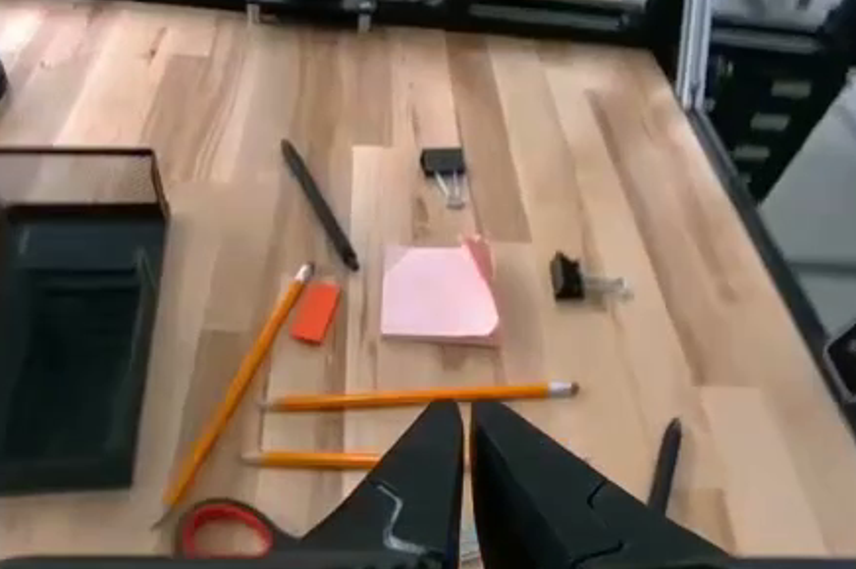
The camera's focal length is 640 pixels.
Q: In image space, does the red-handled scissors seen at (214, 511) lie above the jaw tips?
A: No.
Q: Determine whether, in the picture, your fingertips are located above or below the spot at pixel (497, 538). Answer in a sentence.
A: In the picture, the fingertips are above the spot at pixel (497, 538).
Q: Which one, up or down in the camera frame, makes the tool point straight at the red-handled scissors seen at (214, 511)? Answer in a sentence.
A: In the wrist camera image, pointing straight at the red-handled scissors seen at (214, 511) requires the gripper to move down.
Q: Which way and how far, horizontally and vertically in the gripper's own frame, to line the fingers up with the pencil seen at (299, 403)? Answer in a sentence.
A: Aligning the claw with the pencil seen at (299, 403) in the gripper's frame takes 3.0 in left and 4.2 in down.
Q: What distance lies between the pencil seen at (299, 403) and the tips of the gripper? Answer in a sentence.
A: Measured at the fingertips, my distance to the pencil seen at (299, 403) is 9.9 in.
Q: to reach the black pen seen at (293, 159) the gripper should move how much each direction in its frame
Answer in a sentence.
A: The move that takes the tool tip to the black pen seen at (293, 159), in its own frame, is 4.1 in left, 0.3 in up and 15.3 in forward.
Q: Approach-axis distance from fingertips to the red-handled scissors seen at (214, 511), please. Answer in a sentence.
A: The along-axis distance from the fingertips to the red-handled scissors seen at (214, 511) works out to 6.3 in.
